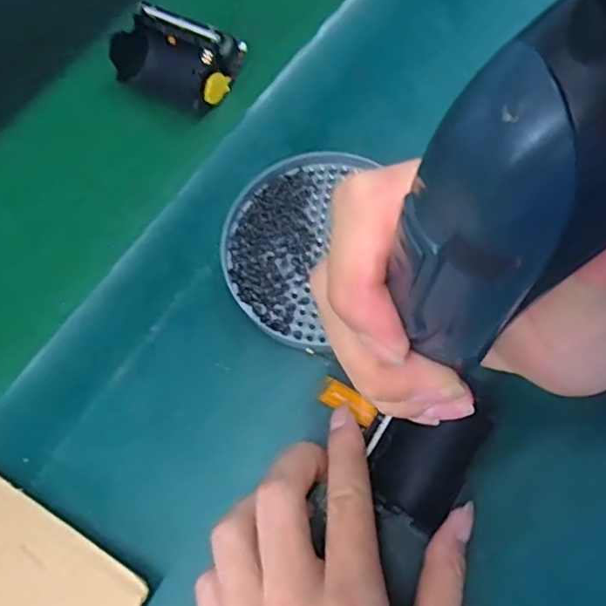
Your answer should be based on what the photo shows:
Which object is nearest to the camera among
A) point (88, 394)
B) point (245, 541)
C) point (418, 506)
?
point (245, 541)

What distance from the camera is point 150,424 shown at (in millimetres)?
330

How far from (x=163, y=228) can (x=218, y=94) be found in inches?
4.04

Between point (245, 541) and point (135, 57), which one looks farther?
point (135, 57)

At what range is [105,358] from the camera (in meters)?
0.337

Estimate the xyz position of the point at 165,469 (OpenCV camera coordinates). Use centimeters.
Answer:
(-7.0, 8.6, 32.5)

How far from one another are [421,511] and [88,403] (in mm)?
183

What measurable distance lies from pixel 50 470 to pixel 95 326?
0.247 ft

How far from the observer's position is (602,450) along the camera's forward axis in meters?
0.297

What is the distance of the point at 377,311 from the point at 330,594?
0.456ft

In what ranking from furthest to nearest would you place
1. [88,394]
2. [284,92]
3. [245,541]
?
[284,92]
[88,394]
[245,541]

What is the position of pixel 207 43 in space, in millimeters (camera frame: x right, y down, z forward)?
(-61, -168, 377)

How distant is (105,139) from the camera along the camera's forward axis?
1.299ft

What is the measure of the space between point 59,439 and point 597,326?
0.913 feet

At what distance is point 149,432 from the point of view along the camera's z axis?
0.329m

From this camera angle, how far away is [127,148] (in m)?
0.391

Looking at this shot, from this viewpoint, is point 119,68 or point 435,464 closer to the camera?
point 435,464

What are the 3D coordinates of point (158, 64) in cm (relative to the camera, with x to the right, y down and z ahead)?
(-9.8, -16.3, 40.2)

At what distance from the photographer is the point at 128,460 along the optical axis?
32.2cm

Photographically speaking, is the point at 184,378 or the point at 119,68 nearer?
the point at 184,378

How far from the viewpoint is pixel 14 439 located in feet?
1.081

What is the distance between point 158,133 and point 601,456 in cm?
32.8

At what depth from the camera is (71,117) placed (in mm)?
408
